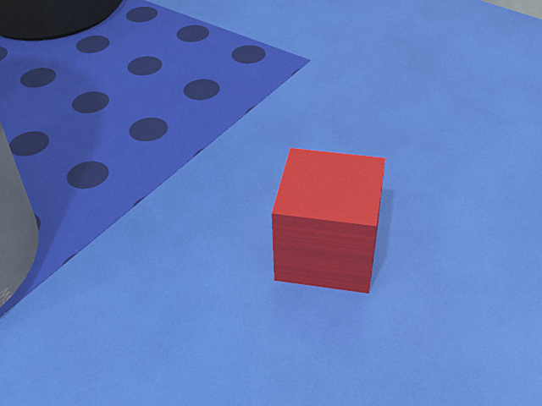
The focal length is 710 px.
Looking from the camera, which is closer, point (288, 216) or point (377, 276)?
point (288, 216)

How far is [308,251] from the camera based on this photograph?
0.22 m

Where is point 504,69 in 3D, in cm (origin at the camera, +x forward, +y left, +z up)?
(31.9, -10.5, 6.0)

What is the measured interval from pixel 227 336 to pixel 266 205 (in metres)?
0.06

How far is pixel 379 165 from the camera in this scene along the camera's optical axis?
0.745 ft

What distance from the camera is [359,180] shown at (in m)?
0.22

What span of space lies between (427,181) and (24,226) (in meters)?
0.14

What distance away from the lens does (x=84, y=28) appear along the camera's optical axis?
1.145 feet

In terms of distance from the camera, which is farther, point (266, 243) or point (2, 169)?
point (266, 243)

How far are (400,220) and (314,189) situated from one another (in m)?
0.05

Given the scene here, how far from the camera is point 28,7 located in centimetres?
33.1

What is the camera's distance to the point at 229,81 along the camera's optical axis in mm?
318

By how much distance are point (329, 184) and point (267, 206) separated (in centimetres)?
4.4

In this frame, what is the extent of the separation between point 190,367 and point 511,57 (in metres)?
0.21

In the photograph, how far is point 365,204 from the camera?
21.4 cm

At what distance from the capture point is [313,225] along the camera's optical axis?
0.698ft

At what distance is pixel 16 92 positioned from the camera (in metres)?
0.32

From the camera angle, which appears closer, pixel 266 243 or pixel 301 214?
pixel 301 214

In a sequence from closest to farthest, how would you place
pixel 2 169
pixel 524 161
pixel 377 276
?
pixel 2 169 → pixel 377 276 → pixel 524 161

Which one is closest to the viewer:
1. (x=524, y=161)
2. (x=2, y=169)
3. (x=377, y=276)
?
(x=2, y=169)

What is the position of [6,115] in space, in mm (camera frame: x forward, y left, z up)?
(304, 113, 38)

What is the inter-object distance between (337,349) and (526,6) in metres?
0.34

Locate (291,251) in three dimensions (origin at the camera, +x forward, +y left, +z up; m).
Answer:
(0.223, -0.007, -0.015)
